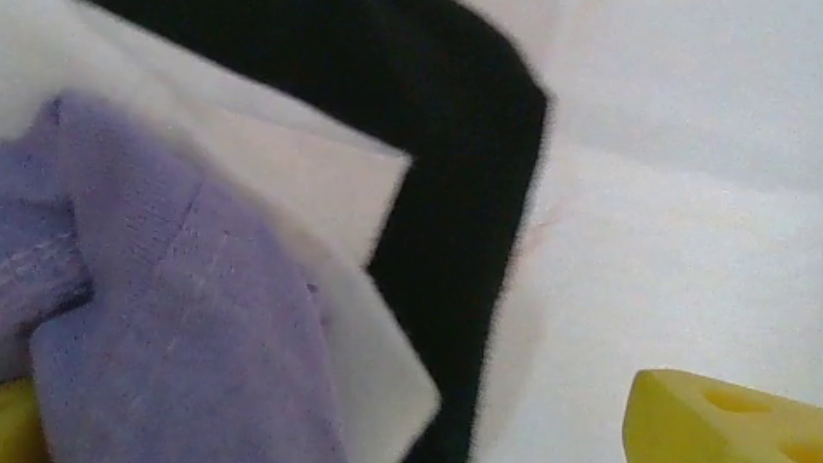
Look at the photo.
Input: Operator check: the t-shirt at <181, 345> left or right of TCP?
Output: My answer: left.
